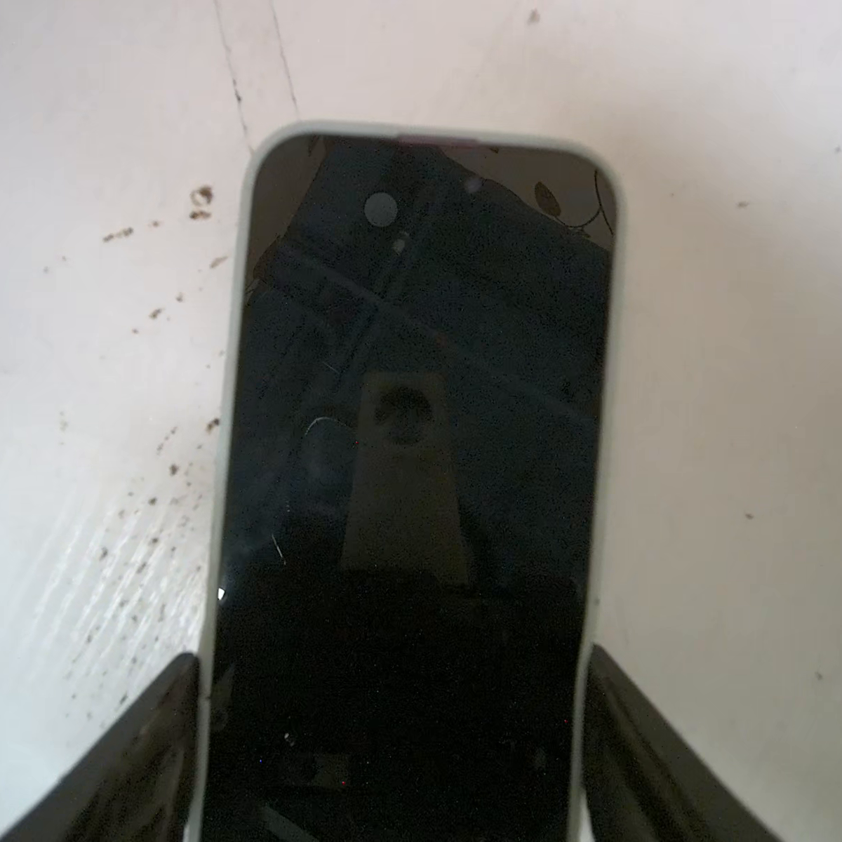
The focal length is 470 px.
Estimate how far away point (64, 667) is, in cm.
10.0
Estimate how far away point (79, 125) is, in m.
0.101
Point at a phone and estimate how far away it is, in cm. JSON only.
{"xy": [393, 638], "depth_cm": 8.8}
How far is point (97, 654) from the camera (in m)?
0.100
